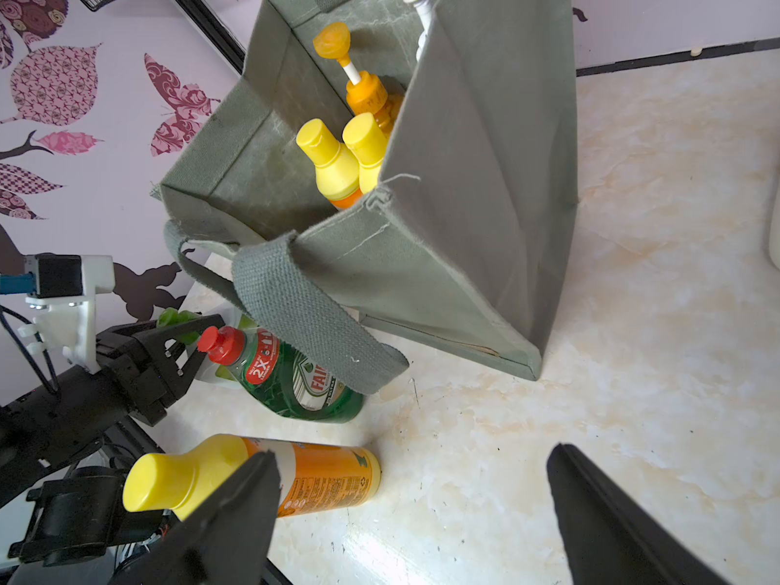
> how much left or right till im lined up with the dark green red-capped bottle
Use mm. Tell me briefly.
Maybe 127 mm to the left.
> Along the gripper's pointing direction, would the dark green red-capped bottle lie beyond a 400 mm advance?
No
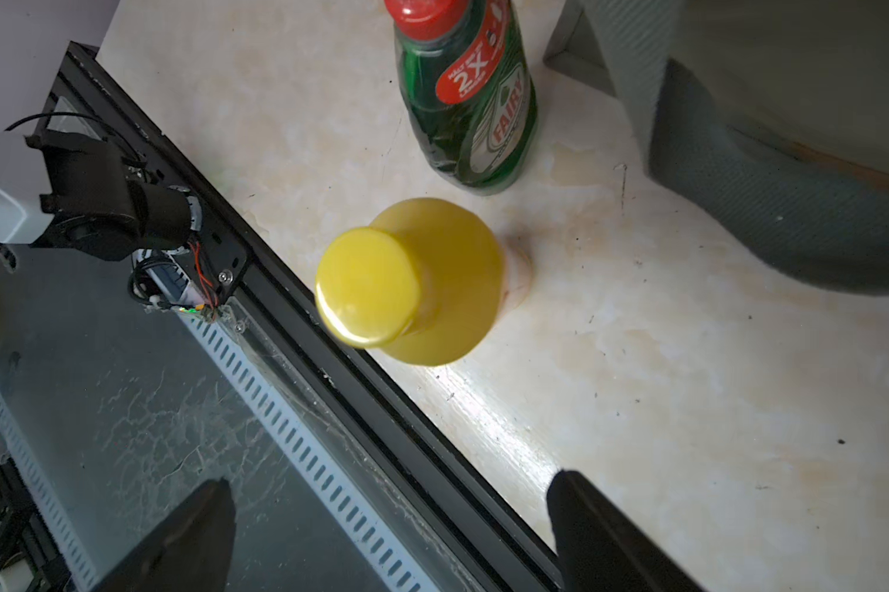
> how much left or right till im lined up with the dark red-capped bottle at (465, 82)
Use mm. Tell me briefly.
Maybe 30 mm to the right.
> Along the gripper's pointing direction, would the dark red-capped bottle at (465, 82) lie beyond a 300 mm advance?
No
